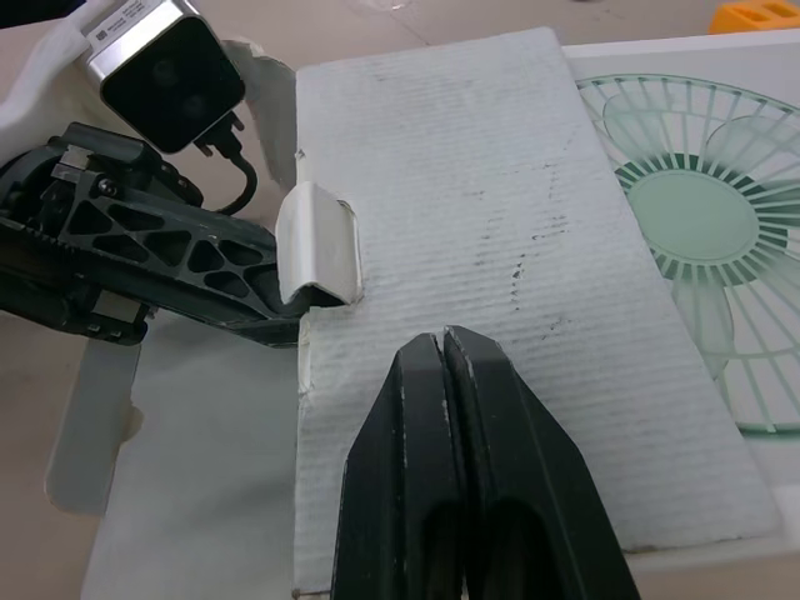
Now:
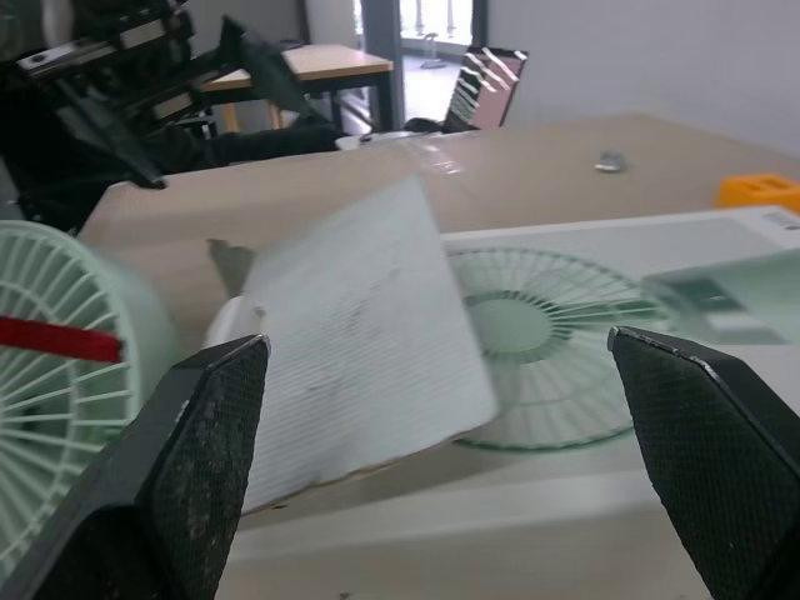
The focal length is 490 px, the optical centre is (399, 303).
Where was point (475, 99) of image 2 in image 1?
out of view
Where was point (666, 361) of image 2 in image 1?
on the gripper
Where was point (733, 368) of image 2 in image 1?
on the gripper
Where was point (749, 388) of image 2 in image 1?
on the gripper
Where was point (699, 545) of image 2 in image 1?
on the gripper
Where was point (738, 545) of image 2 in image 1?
on the gripper
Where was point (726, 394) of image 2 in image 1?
on the gripper
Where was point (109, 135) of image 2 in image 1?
out of view
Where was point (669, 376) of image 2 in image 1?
on the gripper
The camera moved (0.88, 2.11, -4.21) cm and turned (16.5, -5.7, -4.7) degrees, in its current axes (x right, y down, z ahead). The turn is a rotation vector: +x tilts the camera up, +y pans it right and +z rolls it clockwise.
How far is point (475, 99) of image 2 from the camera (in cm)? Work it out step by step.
Match in image 1: out of view, so can't triangulate
Estimated depth ≈ 107.6 cm
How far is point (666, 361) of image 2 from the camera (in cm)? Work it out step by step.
Match in image 1: it moves with the camera, so can't triangulate
Estimated depth ≈ 8.1 cm
